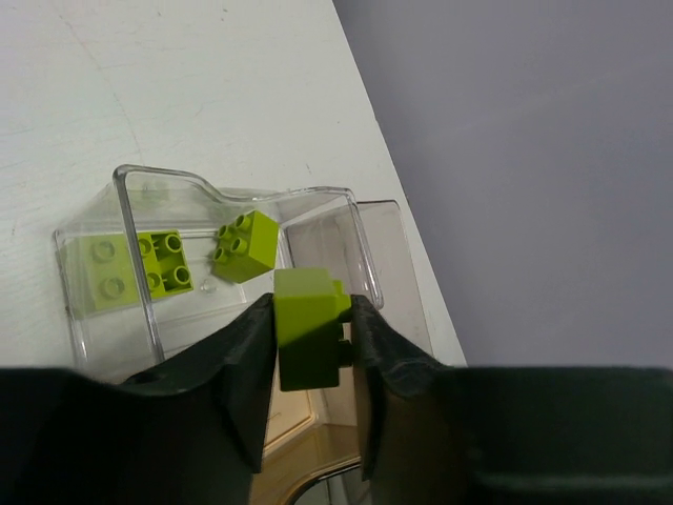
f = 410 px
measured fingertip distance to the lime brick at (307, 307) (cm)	2.4
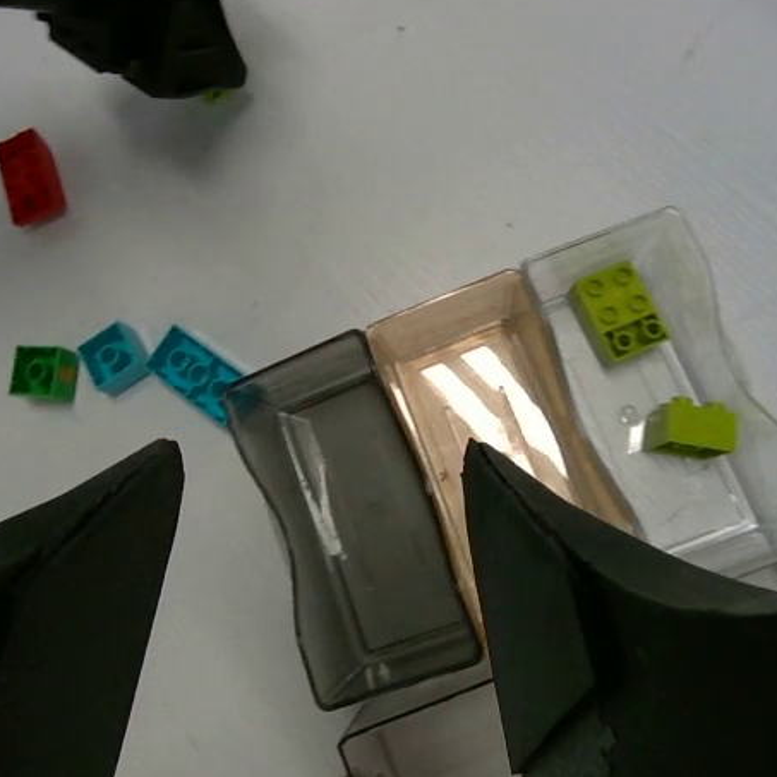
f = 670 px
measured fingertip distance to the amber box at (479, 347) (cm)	24.6
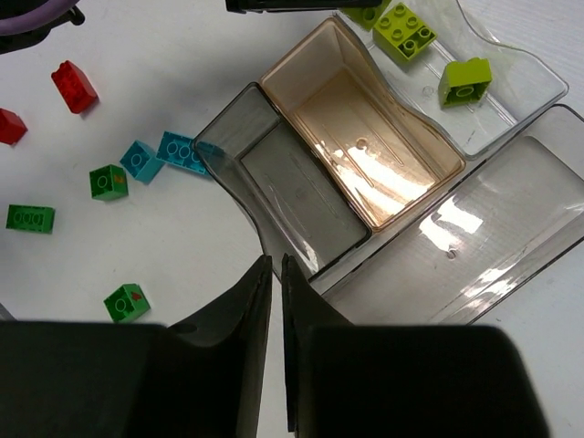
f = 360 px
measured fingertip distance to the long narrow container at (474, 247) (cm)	21.4
